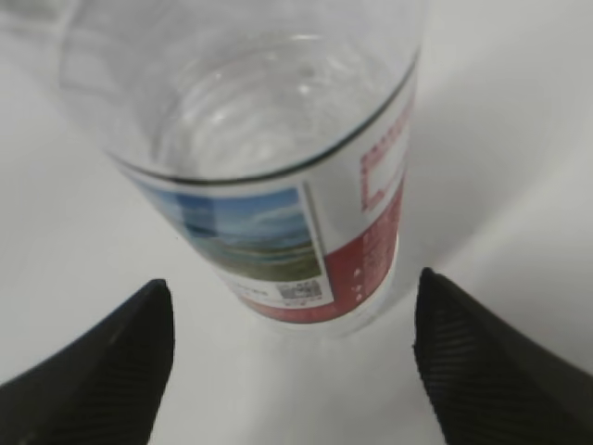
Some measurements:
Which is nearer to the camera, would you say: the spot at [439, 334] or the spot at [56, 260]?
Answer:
Closer: the spot at [439, 334]
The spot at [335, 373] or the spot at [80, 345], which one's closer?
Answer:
The spot at [80, 345] is closest.
